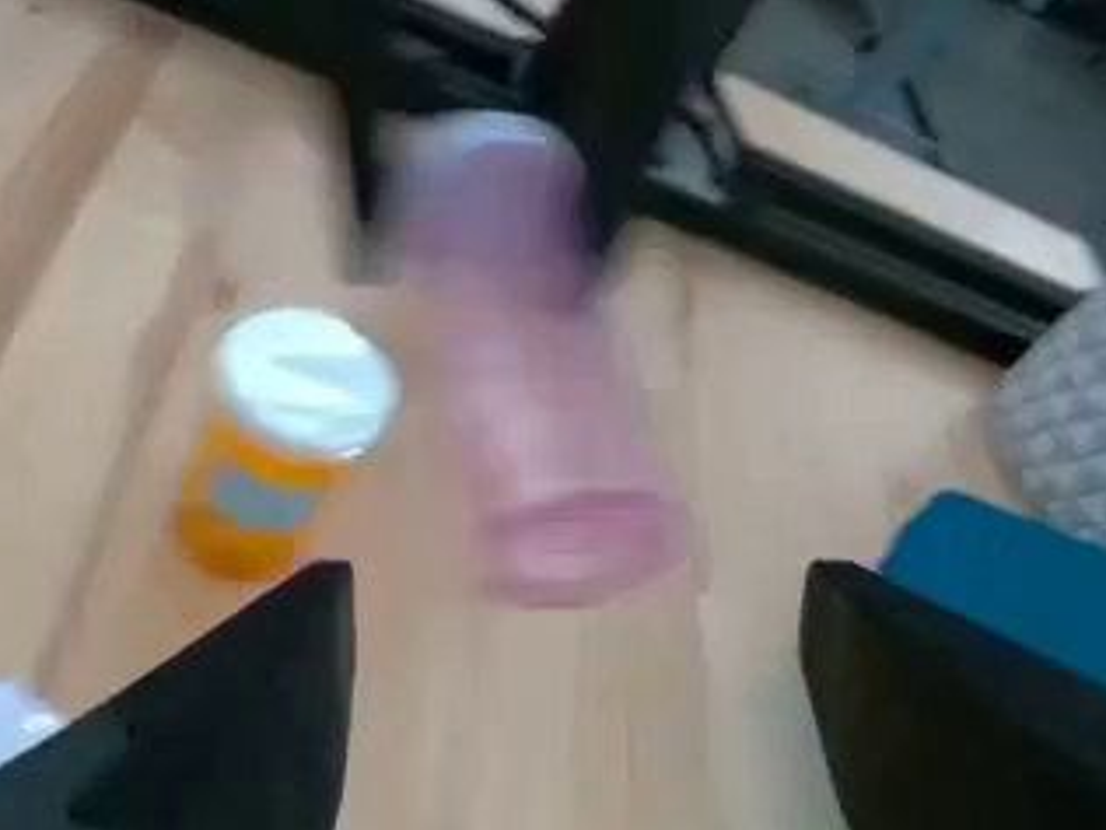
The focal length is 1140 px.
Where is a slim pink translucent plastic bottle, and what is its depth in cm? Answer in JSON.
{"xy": [537, 390], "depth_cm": 13.7}
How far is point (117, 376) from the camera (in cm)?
34.3
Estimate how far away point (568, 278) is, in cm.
15.0
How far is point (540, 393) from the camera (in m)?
0.137
